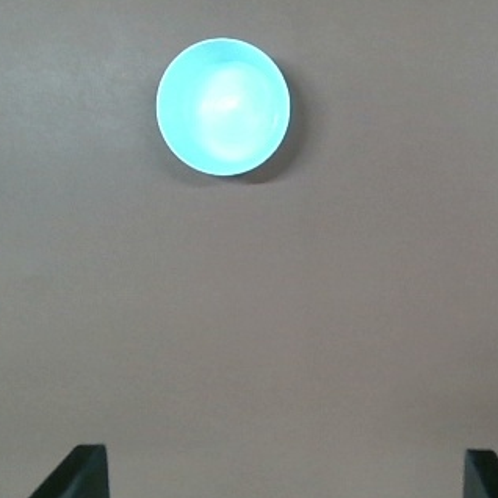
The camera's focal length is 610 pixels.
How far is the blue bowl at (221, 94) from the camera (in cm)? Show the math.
True size ≈ 12.1 cm
Edges: (223, 38), (223, 174)
Size in the image = 174 - 38 = 136 px
Distance = focal length · true size / size in the image = 610 · 12.1 / 136 = 54.3 cm
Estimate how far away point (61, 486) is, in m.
0.128
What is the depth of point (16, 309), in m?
0.604
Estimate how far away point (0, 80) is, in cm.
58.1
